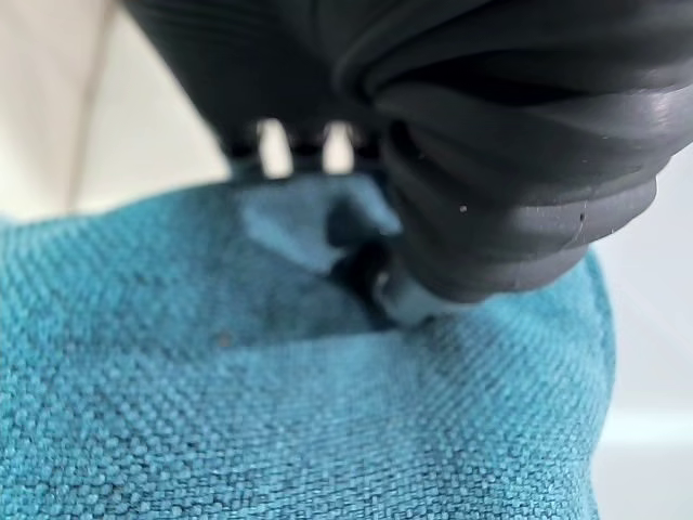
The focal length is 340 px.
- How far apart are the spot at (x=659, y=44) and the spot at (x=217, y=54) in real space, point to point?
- The spot at (x=659, y=44) and the spot at (x=217, y=54) are 8.1 cm apart.
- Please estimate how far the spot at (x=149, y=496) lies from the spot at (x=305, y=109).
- The real-world distance between the spot at (x=149, y=496) and the spot at (x=305, y=109) is approximately 9.6 cm.
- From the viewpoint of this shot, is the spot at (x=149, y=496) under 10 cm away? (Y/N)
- Y
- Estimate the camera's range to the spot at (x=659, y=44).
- The camera is separated from the spot at (x=659, y=44) by 4.4 cm.
